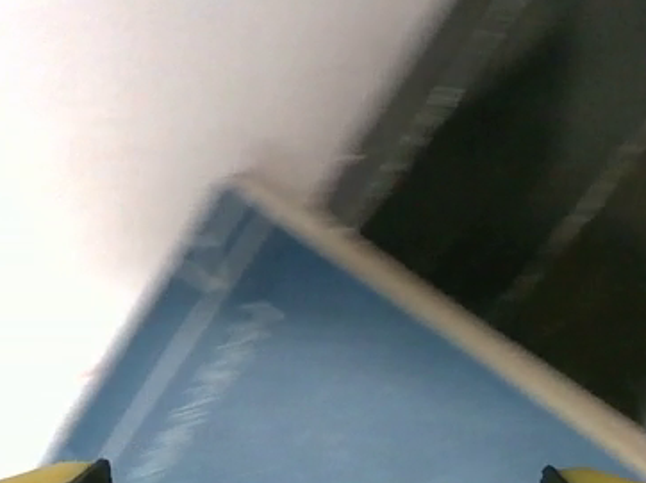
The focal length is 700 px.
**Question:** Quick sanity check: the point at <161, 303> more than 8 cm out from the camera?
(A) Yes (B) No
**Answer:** (A)

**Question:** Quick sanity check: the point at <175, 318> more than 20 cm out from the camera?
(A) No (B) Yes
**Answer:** (A)

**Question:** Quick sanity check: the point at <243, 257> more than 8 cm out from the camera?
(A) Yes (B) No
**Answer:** (A)

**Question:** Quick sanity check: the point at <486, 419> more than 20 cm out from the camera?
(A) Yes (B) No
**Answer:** (B)

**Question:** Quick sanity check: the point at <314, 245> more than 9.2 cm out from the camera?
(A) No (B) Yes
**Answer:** (B)

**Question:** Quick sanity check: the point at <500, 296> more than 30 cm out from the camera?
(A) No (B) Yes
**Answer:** (A)

